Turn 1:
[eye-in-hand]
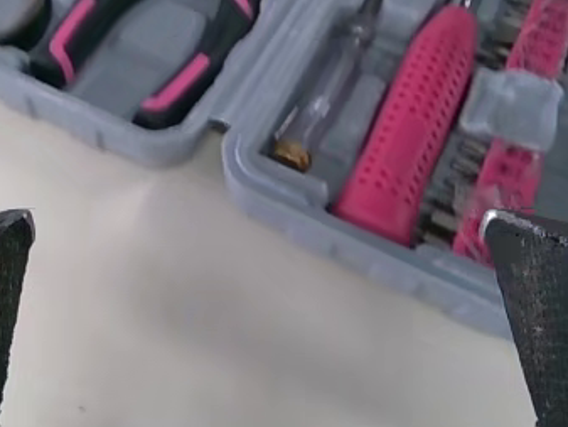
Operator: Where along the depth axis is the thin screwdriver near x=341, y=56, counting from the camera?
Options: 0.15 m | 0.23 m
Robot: 0.23 m
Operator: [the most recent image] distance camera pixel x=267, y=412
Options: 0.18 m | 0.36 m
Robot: 0.18 m
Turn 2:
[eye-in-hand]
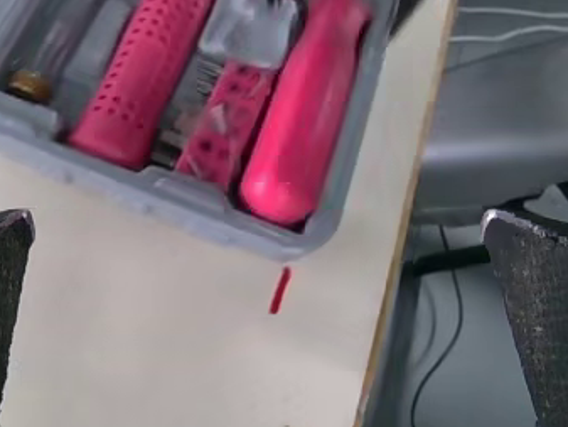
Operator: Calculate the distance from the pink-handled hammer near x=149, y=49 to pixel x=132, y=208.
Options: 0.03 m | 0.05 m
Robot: 0.05 m
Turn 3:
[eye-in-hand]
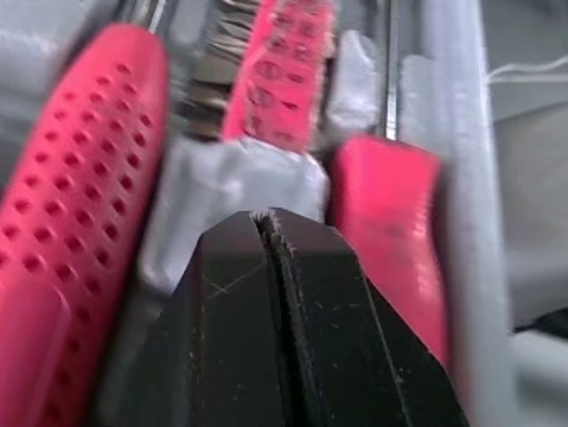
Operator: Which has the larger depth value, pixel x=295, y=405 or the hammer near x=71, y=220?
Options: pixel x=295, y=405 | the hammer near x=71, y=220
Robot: the hammer near x=71, y=220
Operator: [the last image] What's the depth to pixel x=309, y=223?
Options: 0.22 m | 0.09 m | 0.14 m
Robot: 0.09 m
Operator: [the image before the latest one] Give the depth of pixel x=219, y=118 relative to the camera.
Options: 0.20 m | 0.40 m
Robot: 0.20 m
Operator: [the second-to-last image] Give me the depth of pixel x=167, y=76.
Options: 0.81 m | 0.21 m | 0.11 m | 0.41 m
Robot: 0.21 m
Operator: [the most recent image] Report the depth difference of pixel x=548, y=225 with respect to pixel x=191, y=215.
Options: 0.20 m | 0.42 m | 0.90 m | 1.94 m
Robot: 0.20 m
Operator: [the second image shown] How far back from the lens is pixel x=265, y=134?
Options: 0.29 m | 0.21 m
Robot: 0.21 m
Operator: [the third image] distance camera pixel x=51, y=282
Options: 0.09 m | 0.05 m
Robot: 0.09 m
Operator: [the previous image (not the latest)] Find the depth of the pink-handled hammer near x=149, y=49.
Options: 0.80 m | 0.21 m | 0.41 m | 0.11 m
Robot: 0.21 m
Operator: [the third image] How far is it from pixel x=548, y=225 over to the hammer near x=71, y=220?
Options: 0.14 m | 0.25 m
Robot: 0.25 m
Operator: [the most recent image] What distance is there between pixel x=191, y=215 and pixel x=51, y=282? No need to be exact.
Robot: 0.03 m.
